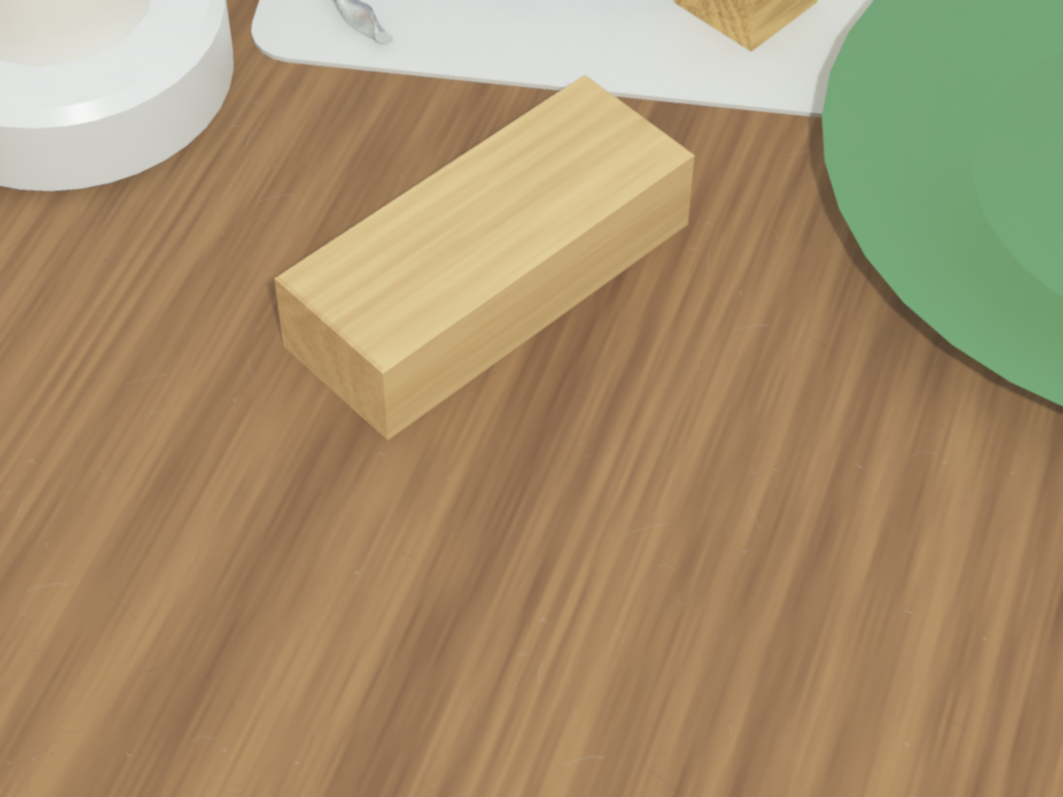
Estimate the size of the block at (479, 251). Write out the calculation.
Physical span ≈ 12.5 cm
Opposite edges: (313, 372), (654, 126)
Span in pixels = √((654 − 313)² + (372 − 126)²) = 420 px
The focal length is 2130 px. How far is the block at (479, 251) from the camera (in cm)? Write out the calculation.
Distance from the camera = focal length × physical span / span in pixels = 2130 × 12.5 / 420 = 63.4 cm
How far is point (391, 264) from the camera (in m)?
0.60
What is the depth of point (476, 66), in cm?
69.3
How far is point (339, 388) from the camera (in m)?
0.61
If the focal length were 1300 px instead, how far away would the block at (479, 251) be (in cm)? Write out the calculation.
Distance from the camera = focal length × physical span / span in pixels = 1300 × 12.5 / 420 = 38.7 cm
